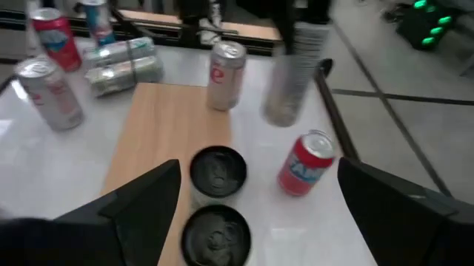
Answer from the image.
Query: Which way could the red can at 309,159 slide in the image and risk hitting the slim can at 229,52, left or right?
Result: left
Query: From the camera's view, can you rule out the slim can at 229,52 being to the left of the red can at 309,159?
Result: no
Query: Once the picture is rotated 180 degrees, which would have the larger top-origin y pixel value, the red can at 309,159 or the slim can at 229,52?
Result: the slim can
